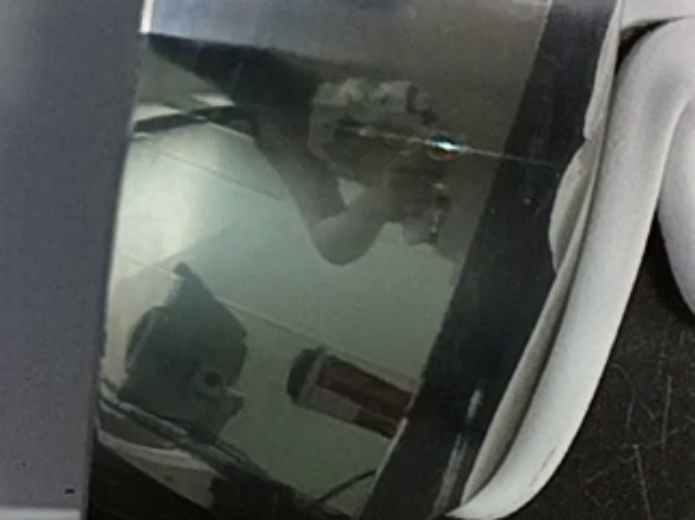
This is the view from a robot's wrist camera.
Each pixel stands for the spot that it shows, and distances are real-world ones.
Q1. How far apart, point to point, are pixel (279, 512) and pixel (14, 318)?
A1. 1.7 inches.

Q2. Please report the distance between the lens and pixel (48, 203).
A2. 3.5 inches.

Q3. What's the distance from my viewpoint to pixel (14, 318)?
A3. 3.5 inches.

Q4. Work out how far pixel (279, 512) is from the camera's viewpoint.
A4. 3.1 inches.

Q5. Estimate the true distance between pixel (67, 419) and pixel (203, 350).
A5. 1.3 inches.

